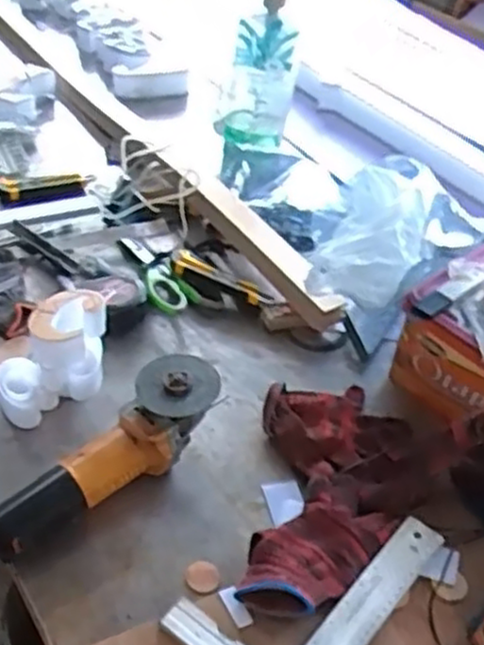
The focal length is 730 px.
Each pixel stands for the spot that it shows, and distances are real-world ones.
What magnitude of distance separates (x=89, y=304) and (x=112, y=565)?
0.277 meters

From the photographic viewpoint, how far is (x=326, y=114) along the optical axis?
1378mm

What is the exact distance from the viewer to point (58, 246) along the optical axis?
1.027m

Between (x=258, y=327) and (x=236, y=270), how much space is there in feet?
0.375

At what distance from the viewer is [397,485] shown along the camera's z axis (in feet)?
2.561

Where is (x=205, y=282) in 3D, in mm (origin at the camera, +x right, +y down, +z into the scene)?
(-52, -49, 994)

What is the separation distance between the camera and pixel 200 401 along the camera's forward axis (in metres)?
0.745

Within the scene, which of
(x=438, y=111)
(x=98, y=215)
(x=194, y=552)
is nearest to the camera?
(x=194, y=552)

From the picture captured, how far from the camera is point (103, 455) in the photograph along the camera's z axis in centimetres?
71.0

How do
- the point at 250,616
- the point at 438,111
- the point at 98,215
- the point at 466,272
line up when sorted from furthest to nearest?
the point at 438,111 > the point at 98,215 > the point at 466,272 > the point at 250,616

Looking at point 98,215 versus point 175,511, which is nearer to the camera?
point 175,511

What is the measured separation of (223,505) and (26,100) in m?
0.822

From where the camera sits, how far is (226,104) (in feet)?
4.136

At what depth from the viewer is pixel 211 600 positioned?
0.661 m

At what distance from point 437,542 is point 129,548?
0.303m

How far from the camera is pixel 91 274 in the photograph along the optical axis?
0.974 m

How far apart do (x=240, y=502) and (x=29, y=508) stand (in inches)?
8.89

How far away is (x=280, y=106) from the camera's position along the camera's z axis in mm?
1196

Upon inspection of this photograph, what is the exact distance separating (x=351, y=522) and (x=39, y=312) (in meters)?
0.384

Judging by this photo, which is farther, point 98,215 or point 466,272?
point 98,215

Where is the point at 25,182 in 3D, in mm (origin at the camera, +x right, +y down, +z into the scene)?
(-325, -206, 1098)

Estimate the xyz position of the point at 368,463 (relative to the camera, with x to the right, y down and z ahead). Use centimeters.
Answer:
(13.3, 15.4, 80.0)
